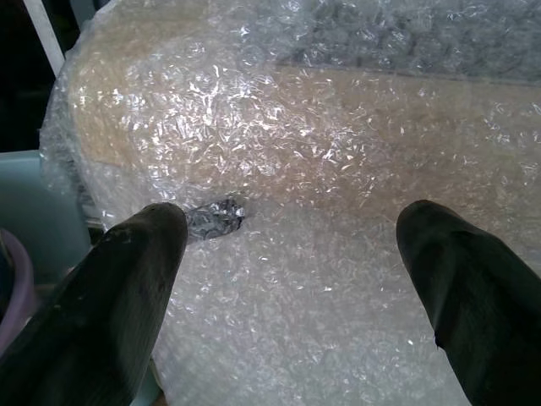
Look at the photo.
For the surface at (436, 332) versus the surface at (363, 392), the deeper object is the surface at (363, 392).
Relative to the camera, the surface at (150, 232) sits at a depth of 3 inches.
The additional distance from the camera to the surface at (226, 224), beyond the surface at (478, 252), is 4 inches.
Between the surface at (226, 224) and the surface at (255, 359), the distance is 3 inches.
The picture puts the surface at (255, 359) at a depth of 7 inches.
